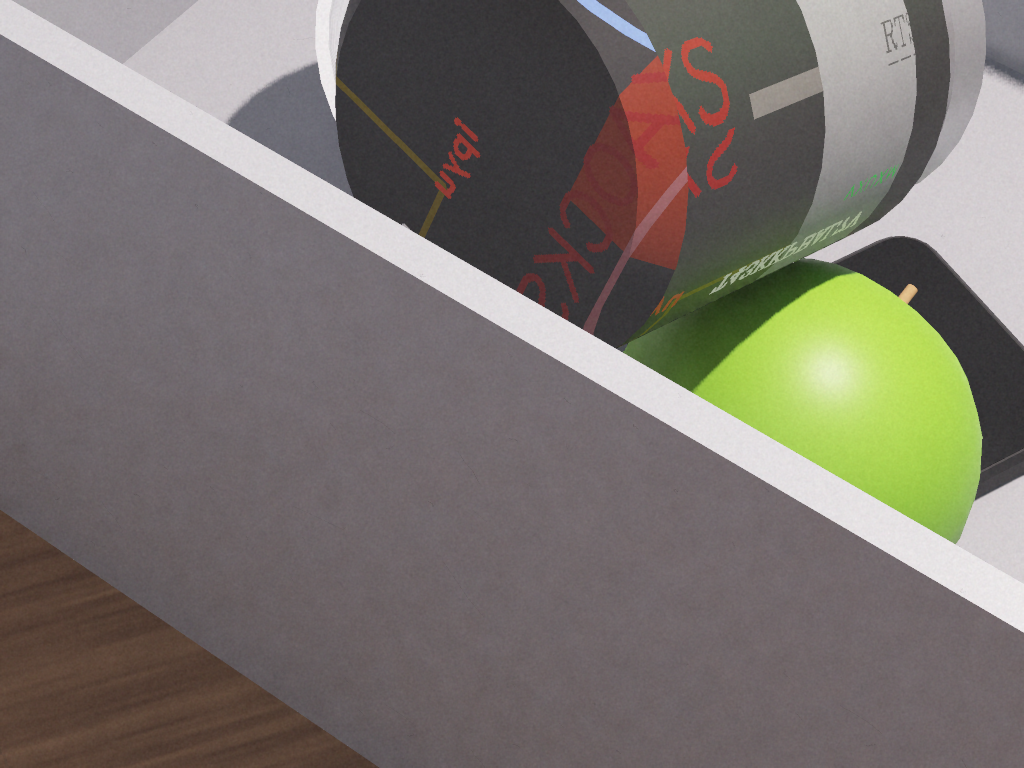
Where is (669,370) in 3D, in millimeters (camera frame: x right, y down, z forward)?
(31, -3, 504)

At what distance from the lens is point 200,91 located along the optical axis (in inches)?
25.87

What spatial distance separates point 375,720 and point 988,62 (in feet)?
0.83

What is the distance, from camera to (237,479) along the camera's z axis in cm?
49.0

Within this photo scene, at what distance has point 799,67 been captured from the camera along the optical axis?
0.46 m

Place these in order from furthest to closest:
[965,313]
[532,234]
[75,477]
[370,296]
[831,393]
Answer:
[965,313] → [75,477] → [831,393] → [532,234] → [370,296]

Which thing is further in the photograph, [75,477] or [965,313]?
[965,313]

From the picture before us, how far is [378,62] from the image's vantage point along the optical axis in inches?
18.43

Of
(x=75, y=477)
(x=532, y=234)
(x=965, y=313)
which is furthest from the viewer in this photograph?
(x=965, y=313)

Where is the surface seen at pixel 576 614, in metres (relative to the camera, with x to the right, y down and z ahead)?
(0.011, 0.039, 0.440)

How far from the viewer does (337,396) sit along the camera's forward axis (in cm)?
44.2

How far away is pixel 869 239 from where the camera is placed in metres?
0.62

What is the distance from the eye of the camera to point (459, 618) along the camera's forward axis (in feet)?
1.54

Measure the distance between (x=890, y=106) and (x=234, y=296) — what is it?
0.419 feet

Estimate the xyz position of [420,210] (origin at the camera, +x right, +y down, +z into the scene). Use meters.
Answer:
(-0.017, -0.032, 0.473)

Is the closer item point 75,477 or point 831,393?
point 831,393

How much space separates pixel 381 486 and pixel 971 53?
0.480ft

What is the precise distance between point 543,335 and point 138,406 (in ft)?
0.43

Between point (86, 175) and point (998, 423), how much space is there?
0.755 feet

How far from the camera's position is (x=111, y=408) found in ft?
1.66

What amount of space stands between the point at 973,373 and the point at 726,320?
10.7 centimetres

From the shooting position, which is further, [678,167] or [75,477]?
[75,477]

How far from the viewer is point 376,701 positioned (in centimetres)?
51.8
